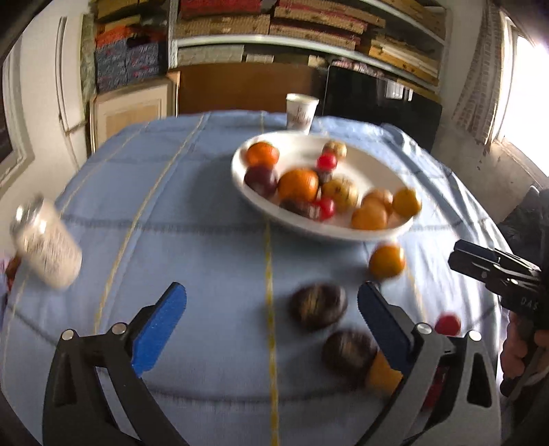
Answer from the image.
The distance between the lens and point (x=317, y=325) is 0.142 m.
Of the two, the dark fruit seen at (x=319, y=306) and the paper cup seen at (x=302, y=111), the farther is the paper cup.
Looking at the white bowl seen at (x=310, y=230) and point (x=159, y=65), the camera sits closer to the white bowl seen at (x=310, y=230).
